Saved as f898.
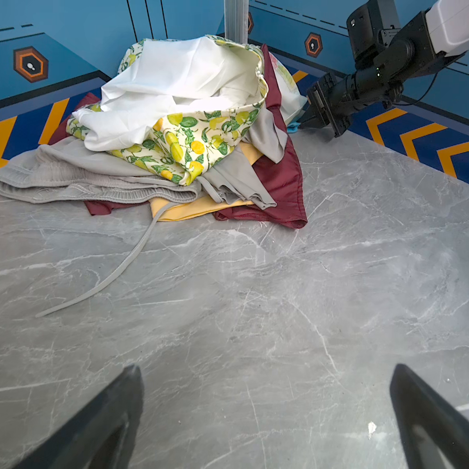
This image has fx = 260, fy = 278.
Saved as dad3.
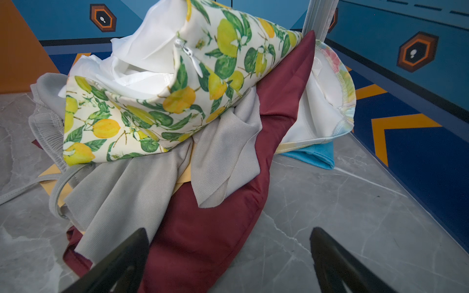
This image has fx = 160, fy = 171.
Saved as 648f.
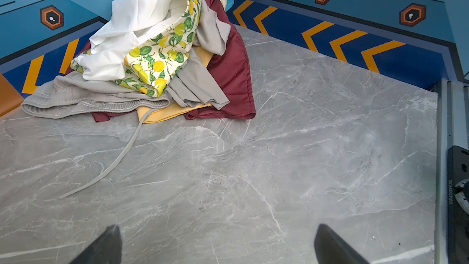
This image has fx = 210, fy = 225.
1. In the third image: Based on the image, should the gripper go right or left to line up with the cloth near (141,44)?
left
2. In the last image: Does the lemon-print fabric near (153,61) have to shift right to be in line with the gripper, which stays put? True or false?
true
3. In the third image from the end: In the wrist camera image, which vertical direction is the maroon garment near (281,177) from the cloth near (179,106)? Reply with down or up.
down
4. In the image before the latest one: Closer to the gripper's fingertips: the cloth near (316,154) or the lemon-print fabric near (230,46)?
lemon-print fabric
